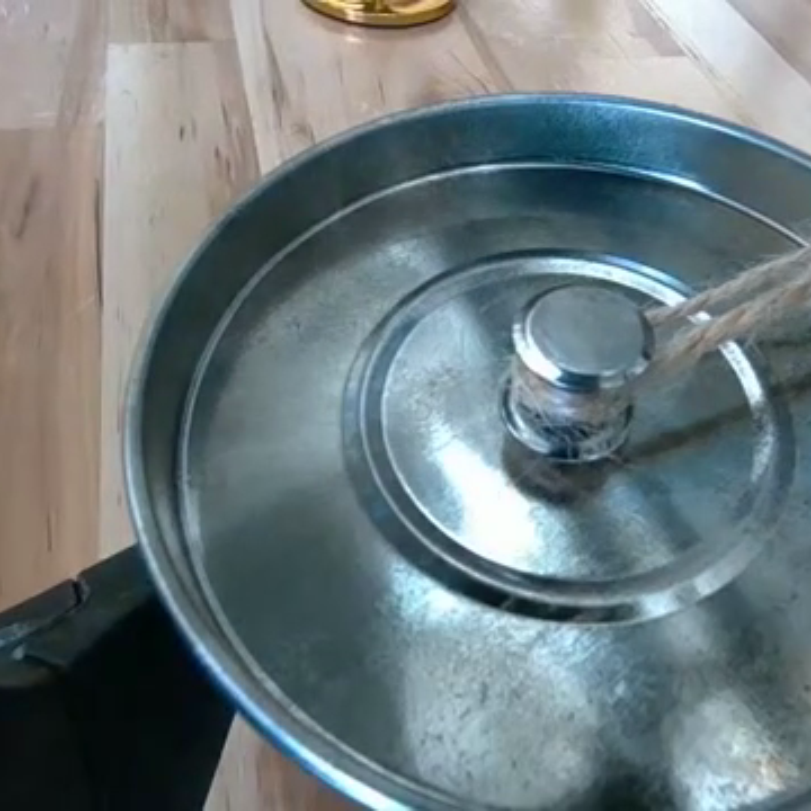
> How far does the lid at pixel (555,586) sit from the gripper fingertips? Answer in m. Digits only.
0.033
